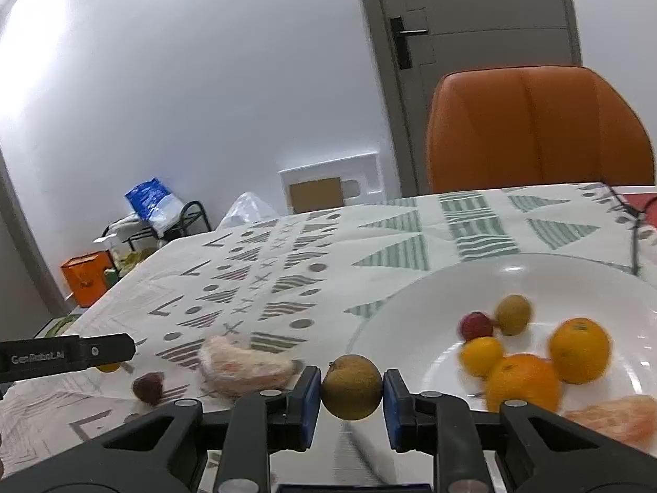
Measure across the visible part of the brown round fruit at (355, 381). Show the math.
Actual size ~ 2.2 cm
Opposite edges: (339, 418), (366, 358)
Size in pixels = sqrt((366 - 339)**2 + (418 - 358)**2) = 66 px
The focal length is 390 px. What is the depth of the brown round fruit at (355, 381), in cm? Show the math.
Distance = focal length * actual size / size in pixels = 390 * 2.2 / 66 = 13.0 cm
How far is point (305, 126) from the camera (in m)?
1.637
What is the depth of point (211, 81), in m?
1.564
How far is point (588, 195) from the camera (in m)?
0.417
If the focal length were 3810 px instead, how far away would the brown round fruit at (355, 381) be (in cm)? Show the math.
Distance = focal length * actual size / size in pixels = 3810 * 2.2 / 66 = 127.0 cm
